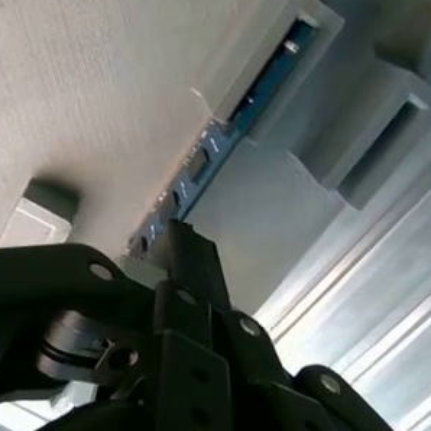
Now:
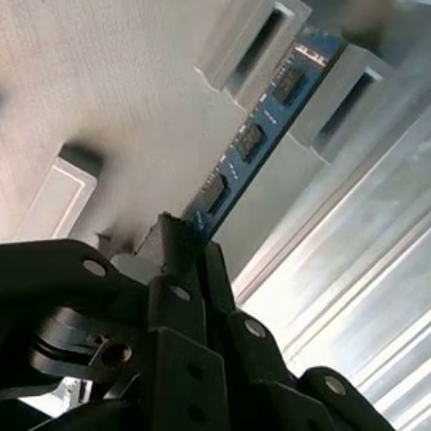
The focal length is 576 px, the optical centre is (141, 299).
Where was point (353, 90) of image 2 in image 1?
[393, 121]
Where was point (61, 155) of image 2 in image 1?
[27, 193]
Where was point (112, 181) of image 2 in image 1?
[90, 224]
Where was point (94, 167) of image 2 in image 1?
[68, 207]
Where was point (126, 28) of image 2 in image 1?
[107, 37]
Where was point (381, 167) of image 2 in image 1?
[419, 206]
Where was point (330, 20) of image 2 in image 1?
[363, 35]
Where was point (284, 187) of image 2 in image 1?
[302, 230]
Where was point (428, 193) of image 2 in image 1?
out of view
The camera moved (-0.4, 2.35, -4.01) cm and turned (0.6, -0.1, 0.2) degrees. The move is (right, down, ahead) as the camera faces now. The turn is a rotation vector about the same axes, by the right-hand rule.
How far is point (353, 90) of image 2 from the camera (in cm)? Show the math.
Same point in image 1: (393, 121)
Lens distortion: small
Corrected for the turn = (393, 121) rotated by (-0.6, 0.1, -0.2) degrees = (393, 127)
Shift in x = 393 - 353 = 40 px
Pixels from centre = 393 - 141 = 252 px
Depth = (focal length * move right - pixels from centre * move ahead) / shift = (576 * (-0.4) - 252 * (-4.01)) / 40 = (-230.4 - (-1010.52)) / 40 = 780.12 / 40 = 19.5 cm
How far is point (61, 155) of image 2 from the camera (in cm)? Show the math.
Same point in image 1: (27, 193)
Lens distortion: small
Corrected for the turn = (27, 193) rotated by (-0.6, 0.1, -0.2) degrees = (28, 200)
Shift in y = 200 - 155 = 45 px
Pixels from centre = 200 - 299 = -99 px
Depth = (focal length * move down - pixels from centre * move ahead) / shift = (576 * 2.35 - (-99) * (-4.01)) / 45 = (1353.6 - 396.99) / 45 = 956.61 / 45 = 21.3 cm
